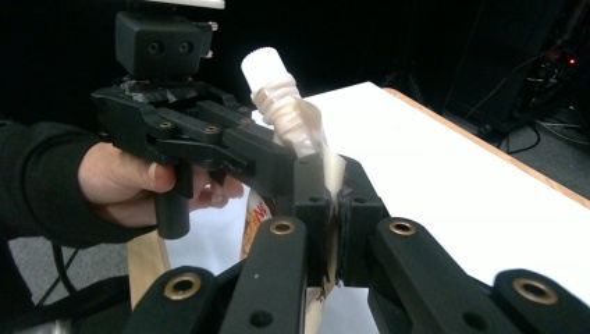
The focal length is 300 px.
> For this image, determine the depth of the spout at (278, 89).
12.5 centimetres
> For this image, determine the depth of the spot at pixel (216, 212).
39.9 centimetres
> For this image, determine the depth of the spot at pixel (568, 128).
163.2 centimetres
